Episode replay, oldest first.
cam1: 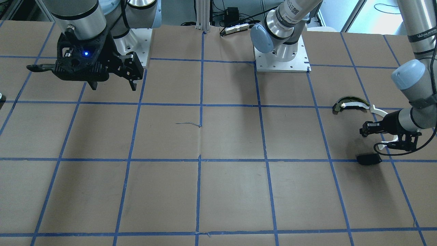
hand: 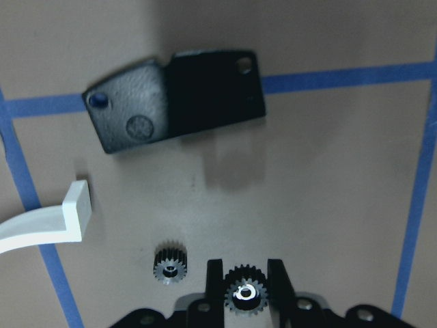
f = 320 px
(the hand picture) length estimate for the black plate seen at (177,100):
87mm
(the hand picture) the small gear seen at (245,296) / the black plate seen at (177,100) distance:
103mm
